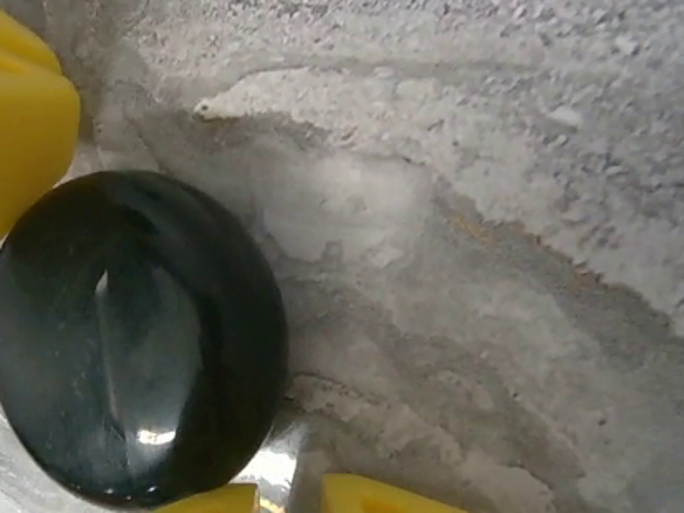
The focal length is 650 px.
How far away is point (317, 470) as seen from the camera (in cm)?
9.5

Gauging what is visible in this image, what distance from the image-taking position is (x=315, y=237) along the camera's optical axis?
91 mm

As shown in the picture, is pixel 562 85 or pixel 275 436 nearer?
pixel 562 85

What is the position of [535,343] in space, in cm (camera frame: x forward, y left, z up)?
(8.1, -2.3, -1.1)

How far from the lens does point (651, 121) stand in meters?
0.07

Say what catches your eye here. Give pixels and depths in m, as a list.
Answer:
- disc (136, 340): 0.079 m

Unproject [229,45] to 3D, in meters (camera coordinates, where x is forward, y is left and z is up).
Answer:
(0.093, 0.016, 0.031)

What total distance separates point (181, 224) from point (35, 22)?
0.06 m

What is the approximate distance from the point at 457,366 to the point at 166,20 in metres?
0.07

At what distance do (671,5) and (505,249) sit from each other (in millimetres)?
31

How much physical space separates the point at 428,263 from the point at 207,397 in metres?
0.03

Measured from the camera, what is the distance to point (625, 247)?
76mm

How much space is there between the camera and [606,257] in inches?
3.03

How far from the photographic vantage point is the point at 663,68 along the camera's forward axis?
73mm

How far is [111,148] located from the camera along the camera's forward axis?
104mm

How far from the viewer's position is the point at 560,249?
7.9cm
